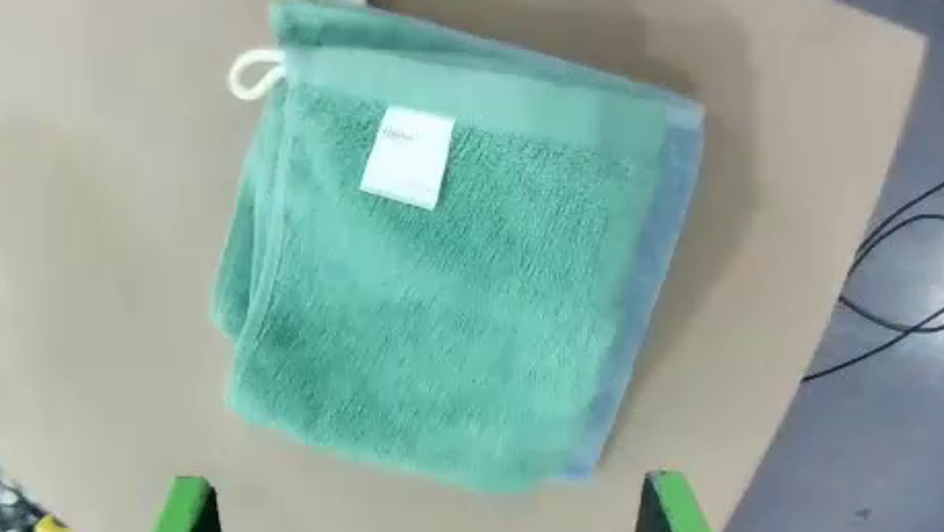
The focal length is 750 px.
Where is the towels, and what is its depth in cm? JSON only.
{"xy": [452, 281], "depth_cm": 26.7}
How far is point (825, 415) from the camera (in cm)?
111.8
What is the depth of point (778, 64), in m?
0.233
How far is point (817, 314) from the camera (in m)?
0.258
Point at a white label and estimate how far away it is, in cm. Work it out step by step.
Pixel: (409, 159)
Edges: (397, 201), (419, 111)
Size in the image = √((419 - 397)² + (201 - 111)²) = 93 px
True size ≈ 3.3 cm
Depth = focal length × true size / size in the image = 750 × 3.3 / 93 = 26.6 cm
